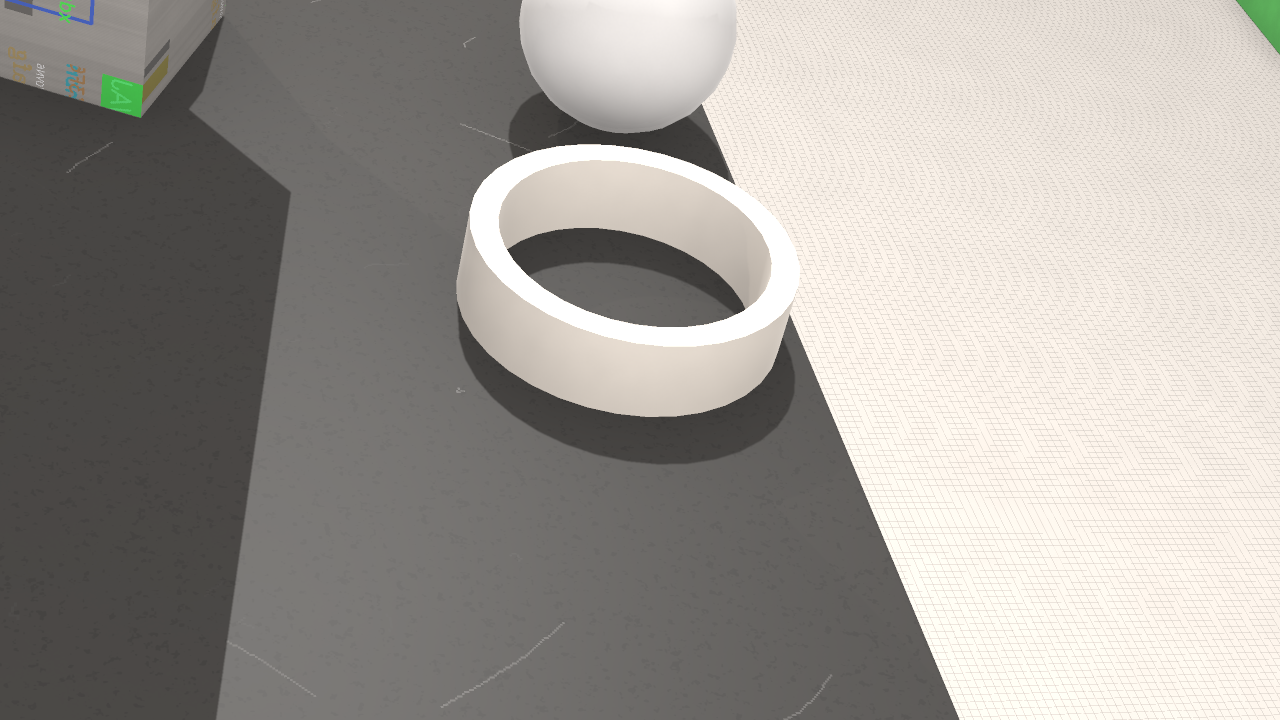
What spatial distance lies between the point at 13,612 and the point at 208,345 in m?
0.105

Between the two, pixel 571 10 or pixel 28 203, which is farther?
pixel 571 10

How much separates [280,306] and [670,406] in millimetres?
107

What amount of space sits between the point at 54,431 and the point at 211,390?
0.041 meters

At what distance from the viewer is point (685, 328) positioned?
21.86 inches

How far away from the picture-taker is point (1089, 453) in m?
2.104

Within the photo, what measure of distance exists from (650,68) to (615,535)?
0.165 meters

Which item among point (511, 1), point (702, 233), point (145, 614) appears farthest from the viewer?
point (511, 1)

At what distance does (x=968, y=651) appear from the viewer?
1.849m

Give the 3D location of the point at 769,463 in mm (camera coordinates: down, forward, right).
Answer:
(27, 558, 34)

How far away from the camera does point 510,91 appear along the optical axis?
67.4 cm

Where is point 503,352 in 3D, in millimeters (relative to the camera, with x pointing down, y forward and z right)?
(-2, 564, -36)

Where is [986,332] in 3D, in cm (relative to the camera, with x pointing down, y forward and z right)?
(-2.9, 223.0, 36.2)

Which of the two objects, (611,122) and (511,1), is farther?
(511,1)

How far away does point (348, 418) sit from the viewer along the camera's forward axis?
53.8 cm

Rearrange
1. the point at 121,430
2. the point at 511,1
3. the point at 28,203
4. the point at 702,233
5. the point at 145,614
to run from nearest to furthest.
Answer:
1. the point at 145,614
2. the point at 121,430
3. the point at 28,203
4. the point at 702,233
5. the point at 511,1

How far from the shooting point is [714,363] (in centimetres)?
55.8

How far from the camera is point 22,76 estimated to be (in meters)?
0.620

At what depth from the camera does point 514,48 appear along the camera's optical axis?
0.695m

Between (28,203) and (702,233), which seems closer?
(28,203)

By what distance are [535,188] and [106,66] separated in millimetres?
129

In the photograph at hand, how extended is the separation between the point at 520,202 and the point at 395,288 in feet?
0.146

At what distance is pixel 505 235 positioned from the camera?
60.1 centimetres
